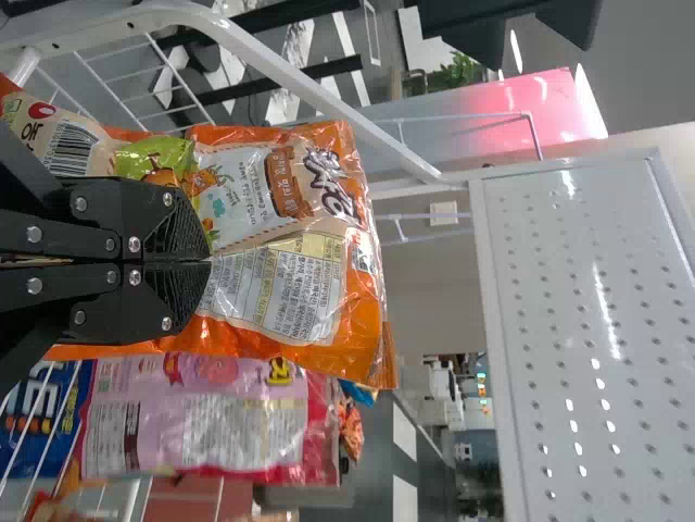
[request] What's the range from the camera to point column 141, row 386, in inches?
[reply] About 13.7 inches
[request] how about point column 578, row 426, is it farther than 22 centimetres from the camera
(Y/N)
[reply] Y
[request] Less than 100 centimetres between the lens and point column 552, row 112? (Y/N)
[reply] N
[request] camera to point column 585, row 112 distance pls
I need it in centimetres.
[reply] About 202.4 centimetres
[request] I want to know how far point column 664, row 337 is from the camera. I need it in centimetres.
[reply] About 34.7 centimetres
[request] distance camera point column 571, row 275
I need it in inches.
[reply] About 15.4 inches
